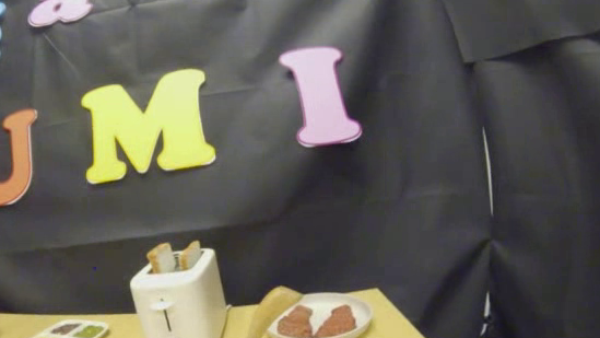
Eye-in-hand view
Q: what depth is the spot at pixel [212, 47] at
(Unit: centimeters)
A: Approximately 93 centimeters.
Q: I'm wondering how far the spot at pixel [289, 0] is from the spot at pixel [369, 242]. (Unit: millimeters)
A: Looks like 817 millimeters.
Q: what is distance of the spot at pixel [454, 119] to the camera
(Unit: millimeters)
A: That's 918 millimeters.
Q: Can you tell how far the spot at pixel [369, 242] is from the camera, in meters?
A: Estimated at 0.88 meters.
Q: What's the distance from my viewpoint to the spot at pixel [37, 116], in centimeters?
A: That's 82 centimeters.
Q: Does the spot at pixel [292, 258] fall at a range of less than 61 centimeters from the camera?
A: Nope.
